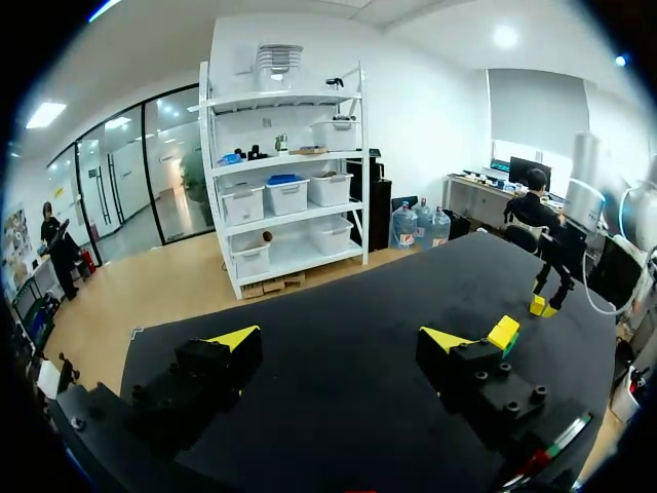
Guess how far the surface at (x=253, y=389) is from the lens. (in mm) Approx. 245 mm
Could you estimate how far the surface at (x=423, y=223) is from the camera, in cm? Approx. 199.2 cm
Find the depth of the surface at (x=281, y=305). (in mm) Approx. 414 mm
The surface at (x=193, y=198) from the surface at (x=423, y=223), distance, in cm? Approx. 279.9 cm
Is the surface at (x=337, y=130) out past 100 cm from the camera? Yes
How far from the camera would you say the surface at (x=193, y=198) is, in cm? Approx. 233.4 cm
